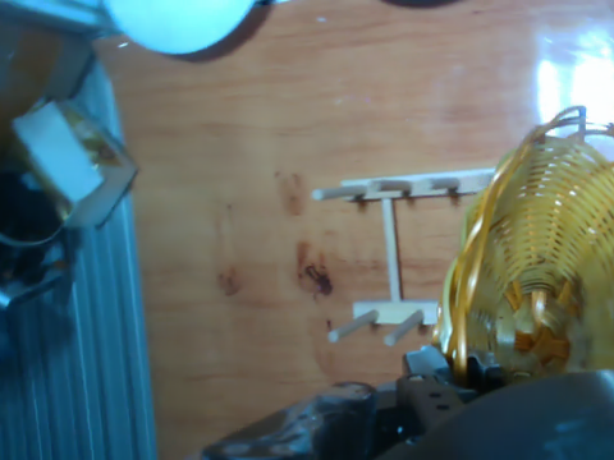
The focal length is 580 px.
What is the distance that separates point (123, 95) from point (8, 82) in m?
0.107

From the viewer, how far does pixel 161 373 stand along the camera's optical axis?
26.13 inches

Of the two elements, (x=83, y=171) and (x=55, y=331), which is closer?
(x=83, y=171)

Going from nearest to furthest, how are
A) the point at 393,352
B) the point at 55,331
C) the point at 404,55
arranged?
1. the point at 404,55
2. the point at 393,352
3. the point at 55,331

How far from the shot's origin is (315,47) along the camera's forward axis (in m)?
0.540

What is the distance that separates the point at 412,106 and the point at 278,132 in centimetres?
13.6

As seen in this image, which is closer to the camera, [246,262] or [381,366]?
[381,366]

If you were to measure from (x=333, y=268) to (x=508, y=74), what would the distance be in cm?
23.4

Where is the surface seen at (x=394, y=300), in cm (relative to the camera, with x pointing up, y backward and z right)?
(-6.4, -52.0, 7.9)

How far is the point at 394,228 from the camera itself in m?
0.519

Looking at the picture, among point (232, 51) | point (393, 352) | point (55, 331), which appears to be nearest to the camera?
point (393, 352)

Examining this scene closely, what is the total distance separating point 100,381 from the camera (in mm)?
708

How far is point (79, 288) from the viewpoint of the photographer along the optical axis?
2.314 ft

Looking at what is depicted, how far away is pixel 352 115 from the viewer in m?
0.531

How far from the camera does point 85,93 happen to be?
2.188ft

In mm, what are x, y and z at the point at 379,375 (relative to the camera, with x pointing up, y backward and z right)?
(-138, -545, 69)

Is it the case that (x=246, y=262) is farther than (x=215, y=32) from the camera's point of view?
Yes

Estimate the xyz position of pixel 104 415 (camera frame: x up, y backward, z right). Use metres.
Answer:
(-0.222, -0.710, -0.240)

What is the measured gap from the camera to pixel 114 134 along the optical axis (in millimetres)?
654

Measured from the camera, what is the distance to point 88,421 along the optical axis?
2.371 ft

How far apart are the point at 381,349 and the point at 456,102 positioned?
235 millimetres

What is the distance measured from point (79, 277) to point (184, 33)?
0.315 meters

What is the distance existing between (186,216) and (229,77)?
0.153 meters
